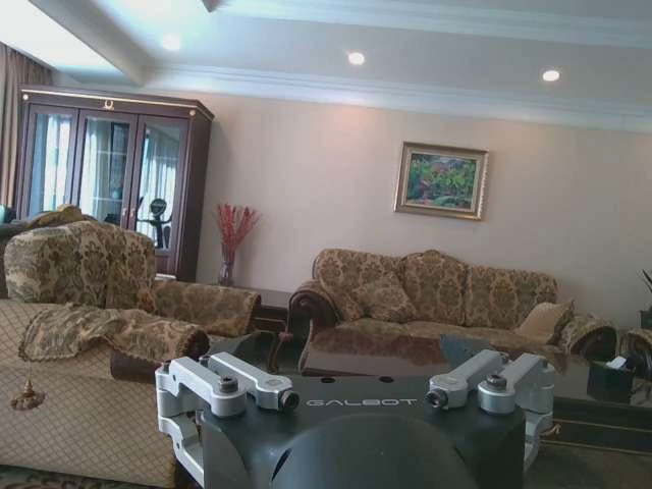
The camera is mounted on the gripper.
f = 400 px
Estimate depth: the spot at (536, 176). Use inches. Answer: 142.2 inches
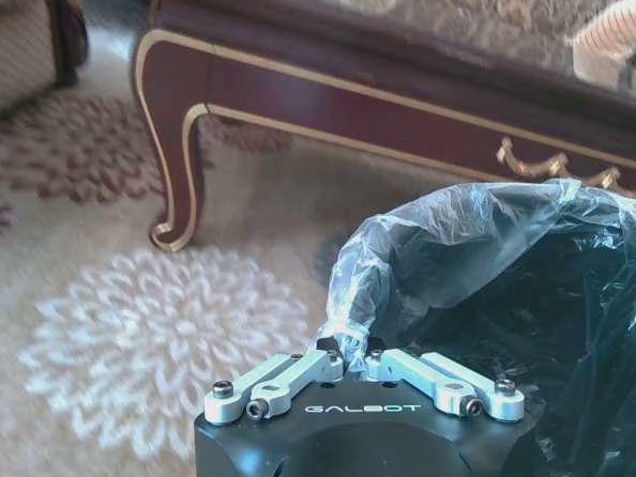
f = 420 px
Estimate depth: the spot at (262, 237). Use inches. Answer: 38.1 inches
